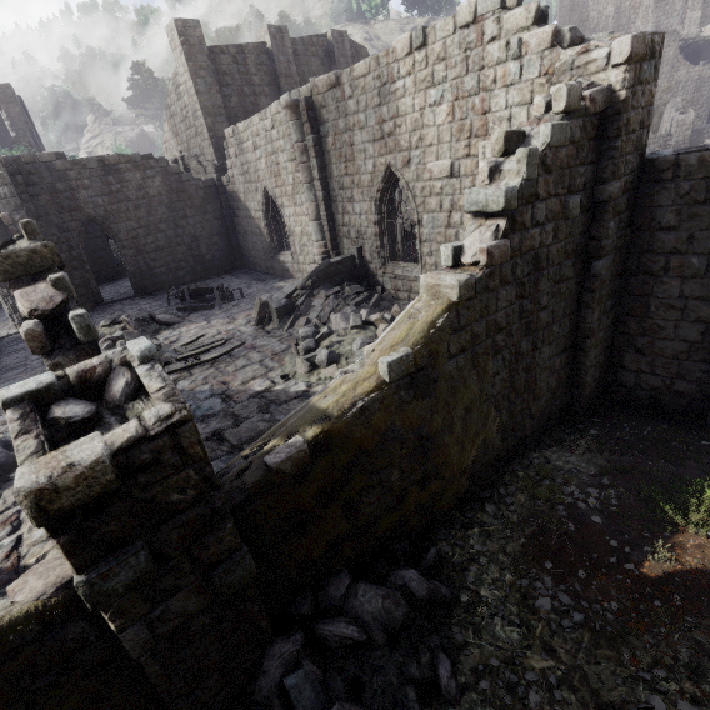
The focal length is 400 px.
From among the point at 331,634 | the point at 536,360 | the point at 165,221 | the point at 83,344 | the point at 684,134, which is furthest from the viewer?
the point at 684,134

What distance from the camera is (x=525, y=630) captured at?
221 inches

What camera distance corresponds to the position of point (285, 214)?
17.9 m

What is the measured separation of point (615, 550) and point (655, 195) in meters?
6.90

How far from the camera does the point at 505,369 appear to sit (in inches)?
304

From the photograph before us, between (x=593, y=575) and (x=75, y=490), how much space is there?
713cm

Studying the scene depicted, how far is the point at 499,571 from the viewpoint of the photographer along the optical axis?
21.2 feet

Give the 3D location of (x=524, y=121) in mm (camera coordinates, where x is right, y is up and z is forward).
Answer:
(3631, 4985, 8791)

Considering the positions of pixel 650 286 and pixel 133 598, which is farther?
pixel 650 286

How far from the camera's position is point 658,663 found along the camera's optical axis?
5.00 metres

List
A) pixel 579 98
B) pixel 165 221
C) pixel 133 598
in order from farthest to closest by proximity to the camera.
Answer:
1. pixel 165 221
2. pixel 579 98
3. pixel 133 598

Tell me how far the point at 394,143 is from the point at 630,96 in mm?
6001

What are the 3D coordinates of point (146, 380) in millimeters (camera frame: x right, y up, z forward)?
(-2031, -255, 3873)

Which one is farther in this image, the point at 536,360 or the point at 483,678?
the point at 536,360

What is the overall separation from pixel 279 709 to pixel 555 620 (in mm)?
3970

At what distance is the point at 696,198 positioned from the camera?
25.9ft

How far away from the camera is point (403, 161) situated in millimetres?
11649

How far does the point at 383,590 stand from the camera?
18.5ft

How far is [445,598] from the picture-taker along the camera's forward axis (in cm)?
596

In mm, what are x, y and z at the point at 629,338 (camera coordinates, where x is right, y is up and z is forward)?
(6521, 387, 9608)

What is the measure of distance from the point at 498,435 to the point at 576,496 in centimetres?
180

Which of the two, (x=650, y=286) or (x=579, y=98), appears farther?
(x=650, y=286)

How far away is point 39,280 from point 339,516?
5.14 meters
